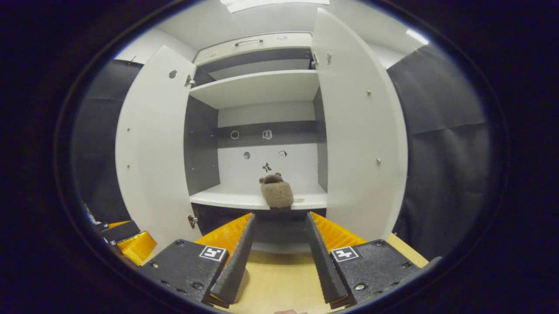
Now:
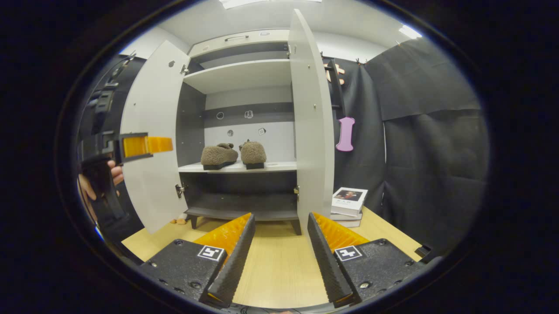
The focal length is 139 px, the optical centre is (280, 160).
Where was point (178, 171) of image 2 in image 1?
[189, 201]
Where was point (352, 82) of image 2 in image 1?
hidden
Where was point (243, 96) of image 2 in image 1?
[261, 112]
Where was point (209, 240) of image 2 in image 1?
on the gripper
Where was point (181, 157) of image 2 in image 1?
[192, 185]
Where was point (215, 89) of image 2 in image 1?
[227, 103]
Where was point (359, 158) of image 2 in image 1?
hidden
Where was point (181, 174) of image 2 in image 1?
[193, 205]
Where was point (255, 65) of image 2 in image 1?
[274, 77]
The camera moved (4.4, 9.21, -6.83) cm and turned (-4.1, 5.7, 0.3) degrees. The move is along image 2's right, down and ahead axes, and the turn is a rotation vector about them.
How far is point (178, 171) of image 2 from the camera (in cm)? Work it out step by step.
Match in image 1: (189, 201)
Lens distortion: too large to triangulate
Estimated depth ~ 45.5 cm
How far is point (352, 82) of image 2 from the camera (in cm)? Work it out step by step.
Match in image 1: hidden, so can't triangulate
Estimated depth ~ 88.2 cm
